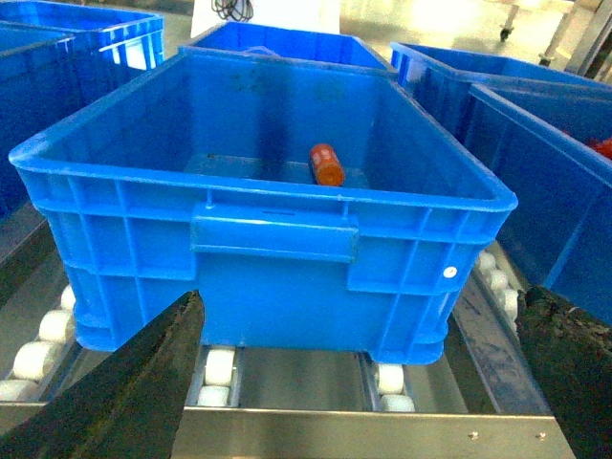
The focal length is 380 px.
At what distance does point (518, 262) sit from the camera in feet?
1.646

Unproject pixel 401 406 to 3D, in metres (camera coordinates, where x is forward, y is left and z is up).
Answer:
(0.305, -0.072, -0.136)

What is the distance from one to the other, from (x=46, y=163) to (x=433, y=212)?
0.764 feet

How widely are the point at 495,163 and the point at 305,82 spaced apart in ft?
1.019

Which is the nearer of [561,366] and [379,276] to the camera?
[561,366]

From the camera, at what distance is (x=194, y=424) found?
0.855 ft

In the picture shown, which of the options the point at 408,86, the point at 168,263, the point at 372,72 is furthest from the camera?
the point at 408,86

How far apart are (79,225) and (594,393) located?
26.6 cm

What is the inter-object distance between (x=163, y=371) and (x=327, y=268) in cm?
19.4

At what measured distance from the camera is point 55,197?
23.4 centimetres

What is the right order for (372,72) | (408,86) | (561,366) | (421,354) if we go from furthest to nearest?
(408,86), (372,72), (421,354), (561,366)

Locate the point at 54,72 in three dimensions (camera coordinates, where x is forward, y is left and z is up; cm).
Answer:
(52.3, 35.3, 22.7)

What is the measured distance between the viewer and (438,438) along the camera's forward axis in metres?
0.285

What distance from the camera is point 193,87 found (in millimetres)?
583

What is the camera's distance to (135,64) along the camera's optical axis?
81.2 cm

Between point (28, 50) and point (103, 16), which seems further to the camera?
point (103, 16)

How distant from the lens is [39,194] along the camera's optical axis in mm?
232

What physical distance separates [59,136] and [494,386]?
371 mm

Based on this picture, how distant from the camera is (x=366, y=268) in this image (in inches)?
10.63

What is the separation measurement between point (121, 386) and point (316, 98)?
0.591 metres

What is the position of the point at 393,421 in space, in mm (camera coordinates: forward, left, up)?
(271, -58, -131)

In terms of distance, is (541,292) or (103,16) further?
(103,16)

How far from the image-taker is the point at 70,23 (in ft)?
3.023
